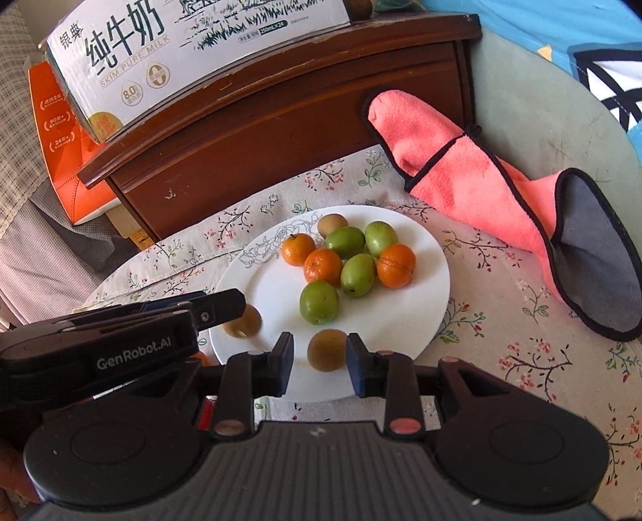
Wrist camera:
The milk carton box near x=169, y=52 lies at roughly 239 millimetres from the camera.
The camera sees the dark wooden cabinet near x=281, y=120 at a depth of 283 millimetres.
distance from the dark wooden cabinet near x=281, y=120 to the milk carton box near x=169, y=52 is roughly 164 millimetres
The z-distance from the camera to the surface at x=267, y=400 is 199 millimetres.
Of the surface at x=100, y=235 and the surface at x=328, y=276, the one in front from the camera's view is the surface at x=328, y=276.
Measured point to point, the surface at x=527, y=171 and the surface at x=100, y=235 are 672 millimetres apart.
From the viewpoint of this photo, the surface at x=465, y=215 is 256 millimetres away.
